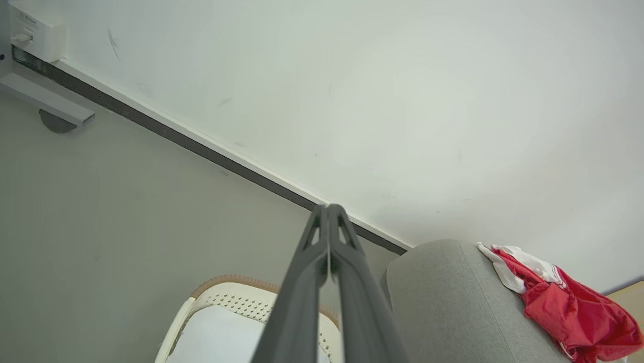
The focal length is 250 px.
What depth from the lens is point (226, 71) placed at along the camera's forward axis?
58.2 centimetres

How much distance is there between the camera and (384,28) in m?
0.520

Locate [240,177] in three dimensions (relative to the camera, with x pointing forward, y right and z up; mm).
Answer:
(772, -259, 45)

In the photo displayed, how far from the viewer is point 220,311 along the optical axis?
0.435m

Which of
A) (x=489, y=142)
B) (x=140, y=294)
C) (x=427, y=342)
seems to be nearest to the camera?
(x=140, y=294)

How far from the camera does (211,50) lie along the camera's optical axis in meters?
0.553

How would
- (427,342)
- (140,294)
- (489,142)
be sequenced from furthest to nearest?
(489,142) > (427,342) > (140,294)

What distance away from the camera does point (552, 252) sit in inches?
39.80

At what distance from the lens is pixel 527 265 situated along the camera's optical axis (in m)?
0.561

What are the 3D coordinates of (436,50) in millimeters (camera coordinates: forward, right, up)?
(543, 258, 320)

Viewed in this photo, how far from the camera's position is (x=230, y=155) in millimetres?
723

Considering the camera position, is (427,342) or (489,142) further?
(489,142)

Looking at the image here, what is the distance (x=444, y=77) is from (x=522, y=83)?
0.653ft

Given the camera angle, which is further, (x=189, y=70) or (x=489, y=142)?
(x=489, y=142)

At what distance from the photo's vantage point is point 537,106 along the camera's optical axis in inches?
24.23

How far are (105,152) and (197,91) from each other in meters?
0.260

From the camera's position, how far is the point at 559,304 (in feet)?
1.520

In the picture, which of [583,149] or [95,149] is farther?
[583,149]

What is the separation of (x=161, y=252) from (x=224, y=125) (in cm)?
36.0

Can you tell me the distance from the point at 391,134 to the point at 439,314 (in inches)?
18.05

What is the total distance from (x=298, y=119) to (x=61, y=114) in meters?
0.508

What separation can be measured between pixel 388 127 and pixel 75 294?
0.735 m

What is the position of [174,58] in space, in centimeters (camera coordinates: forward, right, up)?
(56.4, -34.9, 31.4)
